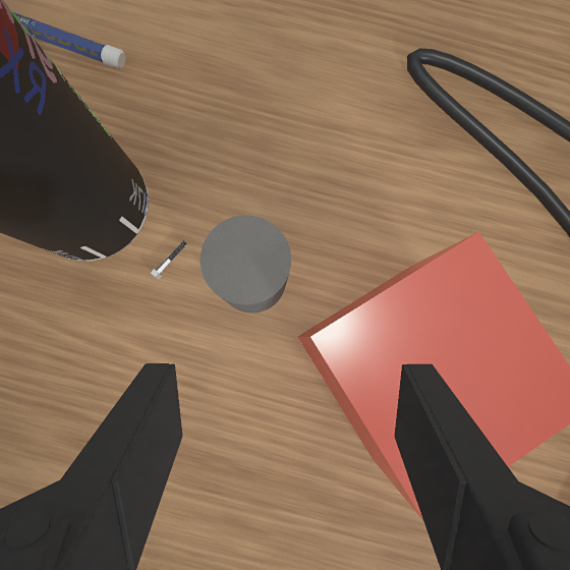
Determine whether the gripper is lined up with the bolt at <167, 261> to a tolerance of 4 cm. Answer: no
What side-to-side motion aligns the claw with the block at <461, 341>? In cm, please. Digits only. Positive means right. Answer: 5.2
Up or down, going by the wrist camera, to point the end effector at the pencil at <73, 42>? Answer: up
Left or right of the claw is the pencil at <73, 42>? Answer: left
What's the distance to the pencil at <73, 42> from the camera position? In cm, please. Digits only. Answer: 19.1
